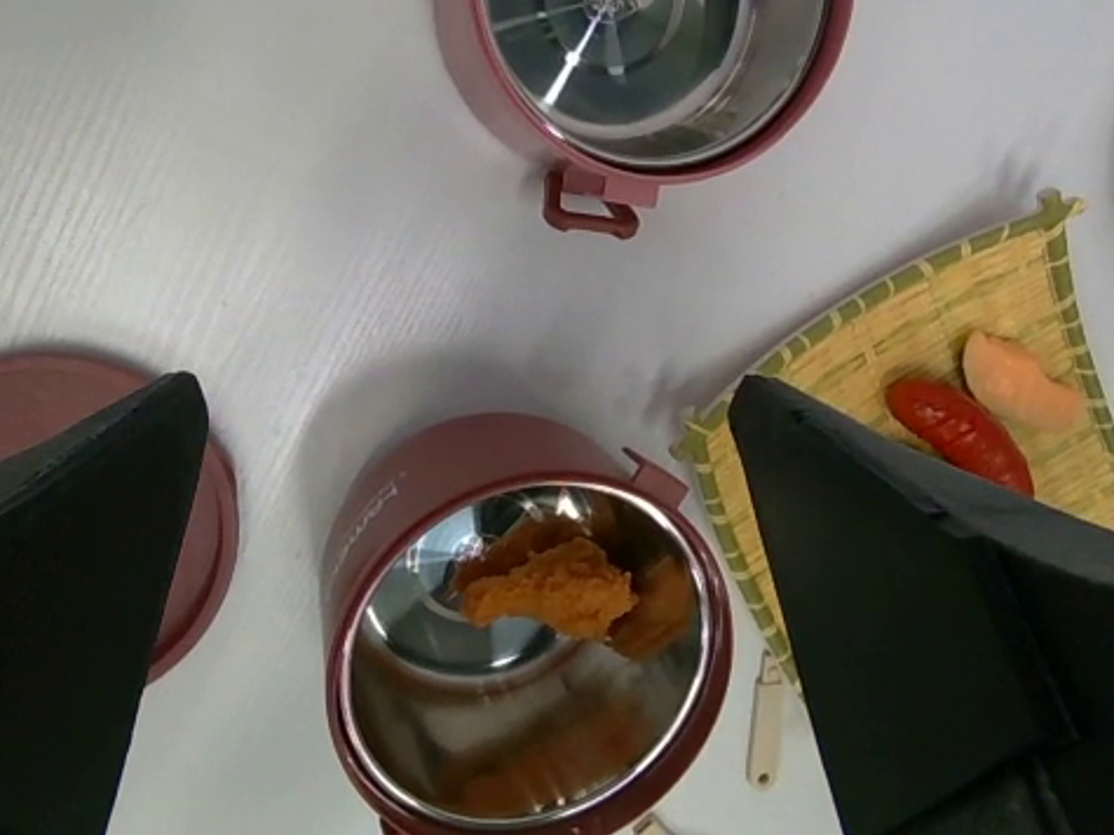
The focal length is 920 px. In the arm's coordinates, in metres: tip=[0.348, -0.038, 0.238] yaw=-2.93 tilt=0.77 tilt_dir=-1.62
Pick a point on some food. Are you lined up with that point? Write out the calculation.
Food: at (948, 421)
Where the gripper would land if it went straight down: (346, 258)
Error right in the picture: about 0.268 m
Error up in the picture: about -0.075 m
Picture right, in the arm's axes = (cos(yaw), sin(yaw)) = (cos(-2.93), sin(-2.93)) = (-0.978, -0.210)
Picture up, in the arm's axes = (-sin(yaw), cos(yaw)) = (0.210, -0.978)
Move = error right * picture right + error up * picture up = 0.268 * (-0.978, -0.210) + (-0.075) * (0.210, -0.978) = (-0.278, 0.017) m
Goal = tip + move = (0.348, -0.038) + (-0.278, 0.017) = (0.070, -0.021) m
Length of the move = sqrt((-0.278)^2 + 0.017^2) = 0.279 m
Lined up (within 0.02 m)? 0.279 >= 0.02, so no
